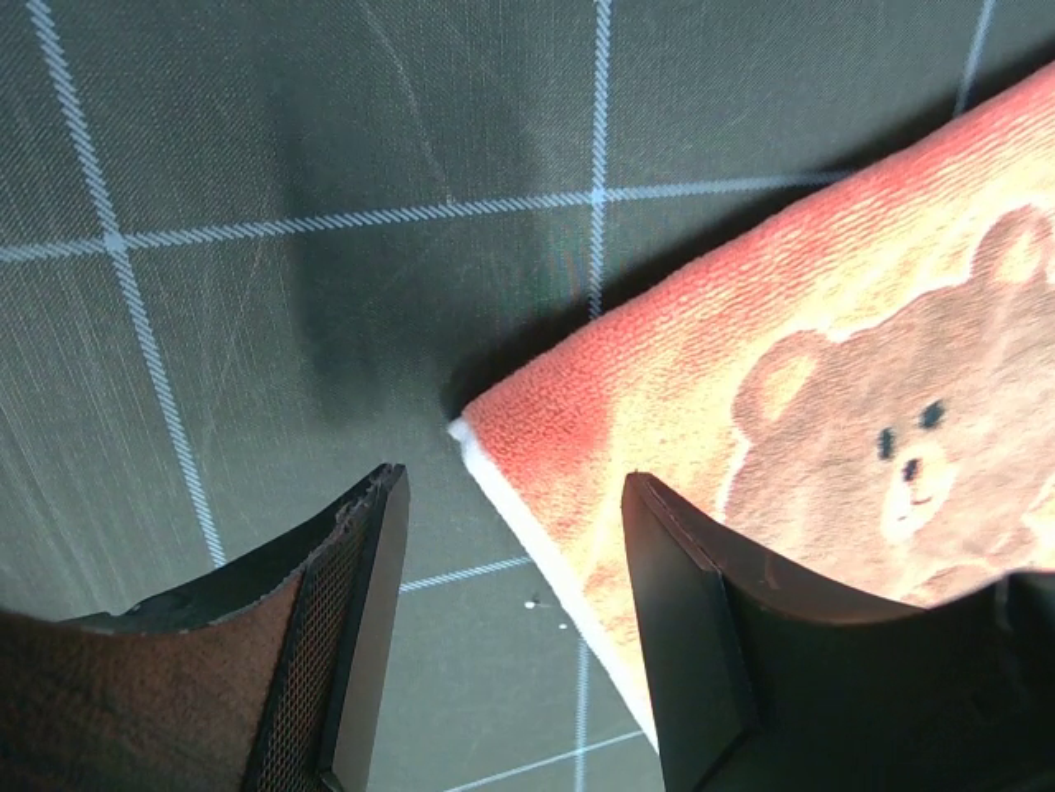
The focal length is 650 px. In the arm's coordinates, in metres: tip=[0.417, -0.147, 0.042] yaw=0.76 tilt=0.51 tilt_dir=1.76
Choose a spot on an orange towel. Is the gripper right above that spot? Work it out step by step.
Orange towel: pixel (836, 380)
Where the gripper would land: (502, 456)
Gap right in the image ~ 0.104 m
Gap up in the image ~ 0.003 m
Image right, in the arm's axes = (cos(yaw), sin(yaw)) = (cos(0.76), sin(0.76)) = (0.725, 0.689)
Image up, in the arm's axes = (-sin(yaw), cos(yaw)) = (-0.689, 0.725)
Move = gap right * image right + gap up * image up = 0.104 * (0.725, 0.689) + 0.003 * (-0.689, 0.725) = (0.073, 0.074) m
Target = tip + move = (0.417, -0.147) + (0.073, 0.074) = (0.490, -0.073) m
Length of the move = sqrt(0.073**2 + 0.074**2) = 0.104 m
Lined up (within 0.02 m)? 0.104 >= 0.02, so no
